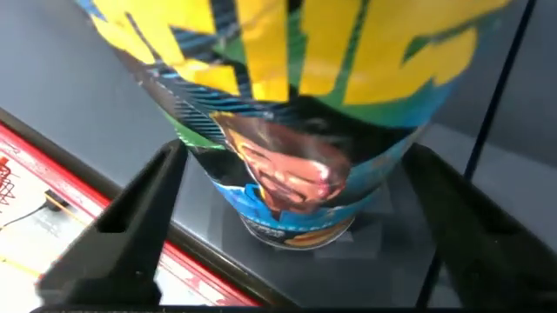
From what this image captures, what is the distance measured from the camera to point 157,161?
0.100 metres

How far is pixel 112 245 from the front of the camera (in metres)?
0.070

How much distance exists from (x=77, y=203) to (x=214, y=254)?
94mm

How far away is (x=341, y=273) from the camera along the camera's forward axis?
0.146m

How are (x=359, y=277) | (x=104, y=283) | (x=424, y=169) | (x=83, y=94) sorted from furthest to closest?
(x=83, y=94)
(x=359, y=277)
(x=424, y=169)
(x=104, y=283)

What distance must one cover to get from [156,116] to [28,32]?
0.155 meters

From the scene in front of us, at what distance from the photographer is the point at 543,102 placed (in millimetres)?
187

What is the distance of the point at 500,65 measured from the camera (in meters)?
0.202

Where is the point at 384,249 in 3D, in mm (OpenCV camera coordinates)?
(56, 50, 150)

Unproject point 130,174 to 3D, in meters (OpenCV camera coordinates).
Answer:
(-0.090, 0.012, 0.176)

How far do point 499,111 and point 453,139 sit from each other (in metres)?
0.041

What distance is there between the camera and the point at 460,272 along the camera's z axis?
85 mm

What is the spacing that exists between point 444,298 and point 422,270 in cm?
1.5

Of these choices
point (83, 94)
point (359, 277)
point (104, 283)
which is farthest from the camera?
point (83, 94)

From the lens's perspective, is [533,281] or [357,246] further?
[357,246]

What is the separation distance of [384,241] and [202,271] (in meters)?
0.097

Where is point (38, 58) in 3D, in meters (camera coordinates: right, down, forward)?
(-0.189, -0.076, 0.225)

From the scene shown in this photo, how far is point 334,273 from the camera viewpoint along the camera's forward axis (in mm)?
146

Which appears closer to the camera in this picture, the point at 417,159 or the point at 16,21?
the point at 417,159

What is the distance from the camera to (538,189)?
0.161 meters

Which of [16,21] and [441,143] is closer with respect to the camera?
[441,143]

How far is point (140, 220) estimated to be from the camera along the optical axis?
0.078 metres
